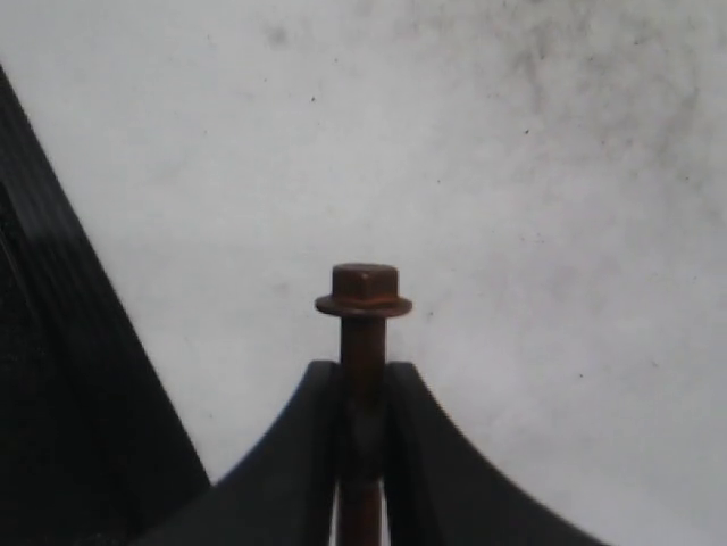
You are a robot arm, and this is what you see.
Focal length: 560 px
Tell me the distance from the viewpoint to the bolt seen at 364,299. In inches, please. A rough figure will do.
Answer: 4
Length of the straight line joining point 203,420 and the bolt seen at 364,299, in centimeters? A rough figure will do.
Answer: 19
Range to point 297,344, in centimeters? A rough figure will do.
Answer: 27
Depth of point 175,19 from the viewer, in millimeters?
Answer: 269
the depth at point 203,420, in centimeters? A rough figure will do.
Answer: 26
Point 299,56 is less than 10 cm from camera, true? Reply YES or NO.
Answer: NO
